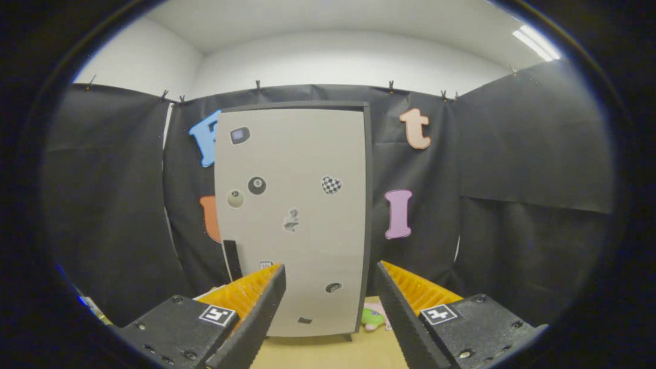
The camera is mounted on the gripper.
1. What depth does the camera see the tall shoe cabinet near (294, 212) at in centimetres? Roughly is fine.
About 41 centimetres
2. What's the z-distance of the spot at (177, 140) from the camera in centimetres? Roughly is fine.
About 89 centimetres
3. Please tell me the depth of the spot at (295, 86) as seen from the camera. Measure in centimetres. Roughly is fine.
About 95 centimetres
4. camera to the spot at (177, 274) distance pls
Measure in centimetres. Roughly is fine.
About 80 centimetres
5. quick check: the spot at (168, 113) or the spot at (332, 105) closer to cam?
The spot at (332, 105)
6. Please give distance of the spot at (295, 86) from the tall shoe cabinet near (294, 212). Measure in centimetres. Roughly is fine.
About 88 centimetres
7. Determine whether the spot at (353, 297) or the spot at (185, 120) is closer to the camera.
The spot at (353, 297)
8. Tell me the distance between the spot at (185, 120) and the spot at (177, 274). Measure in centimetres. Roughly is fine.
About 109 centimetres
